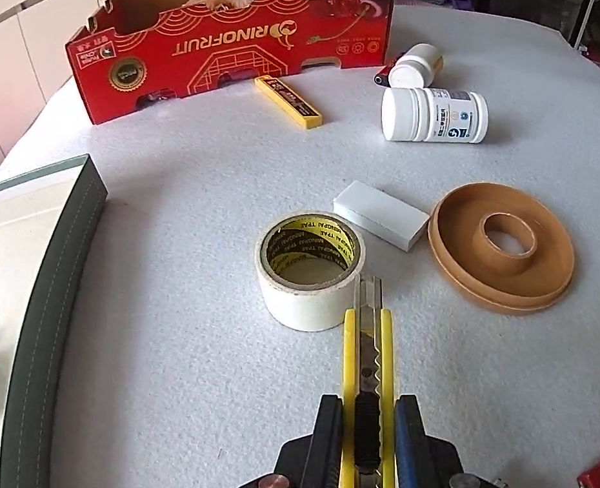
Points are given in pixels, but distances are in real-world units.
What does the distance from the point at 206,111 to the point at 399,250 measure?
0.208m

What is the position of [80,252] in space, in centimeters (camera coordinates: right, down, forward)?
(-12.7, 0.0, 20.5)

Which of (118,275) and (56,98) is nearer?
(118,275)

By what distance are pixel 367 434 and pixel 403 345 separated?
0.070m

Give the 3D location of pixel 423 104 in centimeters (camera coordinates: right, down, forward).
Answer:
(7.7, -9.4, 24.2)

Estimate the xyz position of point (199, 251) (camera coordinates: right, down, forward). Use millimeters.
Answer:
(-55, 3, 211)

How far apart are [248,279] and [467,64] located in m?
0.342

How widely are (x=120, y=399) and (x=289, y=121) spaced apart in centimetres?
22.2

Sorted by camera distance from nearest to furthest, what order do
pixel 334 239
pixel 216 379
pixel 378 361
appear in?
pixel 378 361, pixel 216 379, pixel 334 239

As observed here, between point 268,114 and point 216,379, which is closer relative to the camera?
point 216,379

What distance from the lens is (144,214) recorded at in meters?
0.236

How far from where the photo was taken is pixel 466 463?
0.129 m

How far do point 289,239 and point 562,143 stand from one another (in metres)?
0.254

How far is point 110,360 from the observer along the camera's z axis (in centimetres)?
17.1

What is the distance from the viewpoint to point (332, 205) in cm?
22.7

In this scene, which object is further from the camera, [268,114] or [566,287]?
[268,114]

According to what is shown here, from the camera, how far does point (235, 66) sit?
12.96 inches

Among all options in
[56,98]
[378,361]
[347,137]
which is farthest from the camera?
[56,98]

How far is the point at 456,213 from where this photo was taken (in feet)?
0.677

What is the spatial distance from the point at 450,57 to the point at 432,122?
0.662 feet

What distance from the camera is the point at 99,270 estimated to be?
20.9 centimetres

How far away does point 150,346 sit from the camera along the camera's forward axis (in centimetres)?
17.5

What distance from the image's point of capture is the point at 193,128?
298 millimetres
